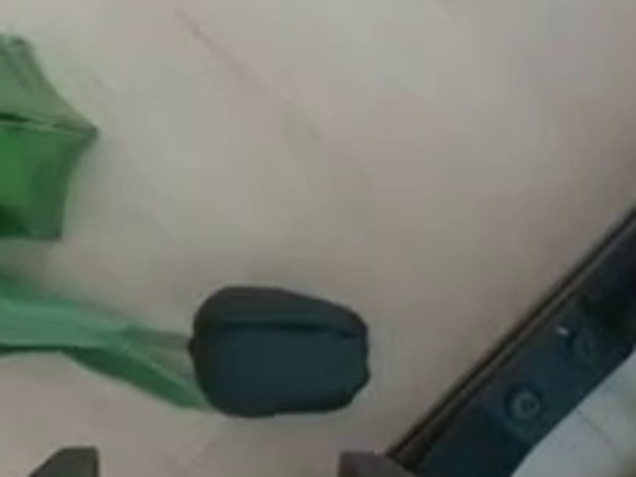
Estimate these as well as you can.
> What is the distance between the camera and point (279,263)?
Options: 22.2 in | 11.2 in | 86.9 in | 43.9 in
11.2 in
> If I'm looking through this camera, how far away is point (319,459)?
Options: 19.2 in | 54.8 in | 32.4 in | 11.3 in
11.3 in
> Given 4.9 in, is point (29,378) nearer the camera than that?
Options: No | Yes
No
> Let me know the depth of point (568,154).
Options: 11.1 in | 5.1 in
11.1 in
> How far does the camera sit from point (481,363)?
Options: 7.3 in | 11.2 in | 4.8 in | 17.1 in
11.2 in
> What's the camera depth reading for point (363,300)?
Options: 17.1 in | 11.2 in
11.2 in
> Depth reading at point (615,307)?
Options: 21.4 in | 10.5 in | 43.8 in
10.5 in
